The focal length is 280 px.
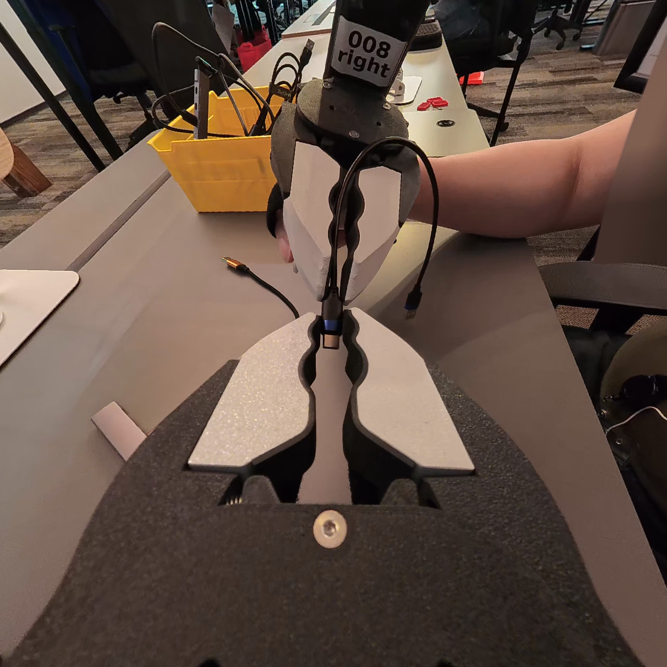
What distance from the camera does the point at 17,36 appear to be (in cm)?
343.4

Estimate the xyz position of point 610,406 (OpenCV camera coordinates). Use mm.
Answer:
(300, 79, 303)

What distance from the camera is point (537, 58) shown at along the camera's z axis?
9.849ft

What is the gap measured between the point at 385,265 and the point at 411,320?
87 millimetres

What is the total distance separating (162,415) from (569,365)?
0.35 metres

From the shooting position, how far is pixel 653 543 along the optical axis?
0.26 meters

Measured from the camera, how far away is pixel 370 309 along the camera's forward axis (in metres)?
0.29

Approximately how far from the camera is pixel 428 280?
1.020ft

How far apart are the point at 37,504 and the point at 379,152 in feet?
1.15

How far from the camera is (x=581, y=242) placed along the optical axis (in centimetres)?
132.6

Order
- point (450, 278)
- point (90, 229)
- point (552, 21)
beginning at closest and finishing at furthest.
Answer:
point (450, 278)
point (90, 229)
point (552, 21)

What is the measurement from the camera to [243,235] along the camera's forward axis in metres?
0.40

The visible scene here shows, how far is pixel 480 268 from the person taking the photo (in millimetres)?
313

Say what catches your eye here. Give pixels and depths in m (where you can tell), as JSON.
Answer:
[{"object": "blue usb-a plug", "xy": [411, 305], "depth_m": 0.272}, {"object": "thin black usb-c cable", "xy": [436, 202]}, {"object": "grey table", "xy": [144, 288], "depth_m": 0.347}, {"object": "blue-ringed metal-tipped usb-c plug", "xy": [330, 334], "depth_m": 0.133}, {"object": "orange-gold plug", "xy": [234, 264], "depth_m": 0.340}, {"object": "yellow plastic bin", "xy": [216, 169], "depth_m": 0.373}]

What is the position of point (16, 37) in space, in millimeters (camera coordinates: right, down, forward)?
(-3880, -3625, 3425)

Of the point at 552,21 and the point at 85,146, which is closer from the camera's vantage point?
the point at 85,146

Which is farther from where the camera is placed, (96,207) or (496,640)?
(96,207)

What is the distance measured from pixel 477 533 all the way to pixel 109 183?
2.459 feet
